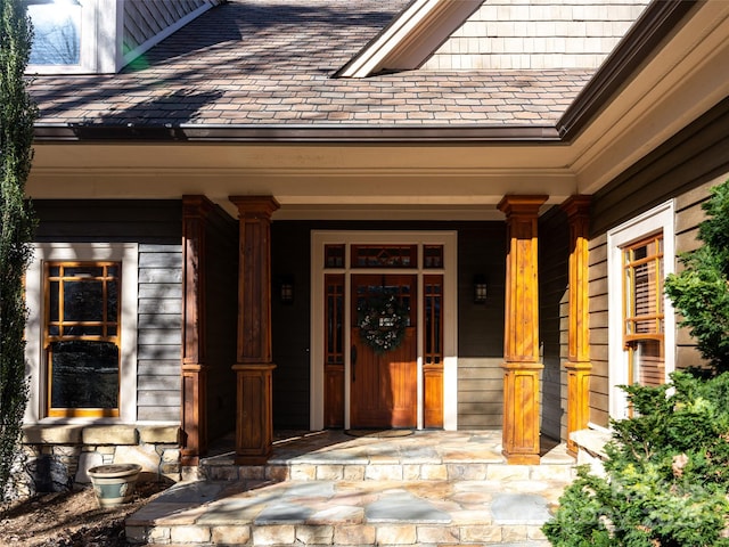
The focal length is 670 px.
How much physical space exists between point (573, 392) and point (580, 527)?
125 inches

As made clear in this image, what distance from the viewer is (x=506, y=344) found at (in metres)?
5.56

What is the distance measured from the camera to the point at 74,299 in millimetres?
5777

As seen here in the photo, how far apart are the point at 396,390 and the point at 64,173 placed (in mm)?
4014

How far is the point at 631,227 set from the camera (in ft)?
15.3

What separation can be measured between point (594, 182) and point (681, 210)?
1339mm

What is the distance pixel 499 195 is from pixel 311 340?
2898mm

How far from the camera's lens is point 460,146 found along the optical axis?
475 cm

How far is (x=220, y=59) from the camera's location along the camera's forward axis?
6.45m

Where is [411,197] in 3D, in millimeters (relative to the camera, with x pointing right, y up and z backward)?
(392, 628, -5527)

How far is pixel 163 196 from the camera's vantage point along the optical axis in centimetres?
559

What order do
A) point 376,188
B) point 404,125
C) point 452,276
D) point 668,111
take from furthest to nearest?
point 452,276 → point 376,188 → point 404,125 → point 668,111

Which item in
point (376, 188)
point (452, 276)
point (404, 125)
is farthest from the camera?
point (452, 276)

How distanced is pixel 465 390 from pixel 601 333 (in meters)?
2.34

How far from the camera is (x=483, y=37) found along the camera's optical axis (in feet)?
19.9

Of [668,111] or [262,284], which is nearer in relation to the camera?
[668,111]

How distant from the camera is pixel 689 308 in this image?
2713 mm

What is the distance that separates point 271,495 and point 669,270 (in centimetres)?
316

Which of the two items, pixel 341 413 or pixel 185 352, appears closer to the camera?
pixel 185 352

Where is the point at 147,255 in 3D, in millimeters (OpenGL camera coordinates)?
(-1894, 154, -5820)

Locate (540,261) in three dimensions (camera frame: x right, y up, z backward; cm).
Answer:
(191, 13, -723)

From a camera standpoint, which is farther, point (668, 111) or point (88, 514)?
point (88, 514)

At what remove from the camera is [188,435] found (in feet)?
18.0
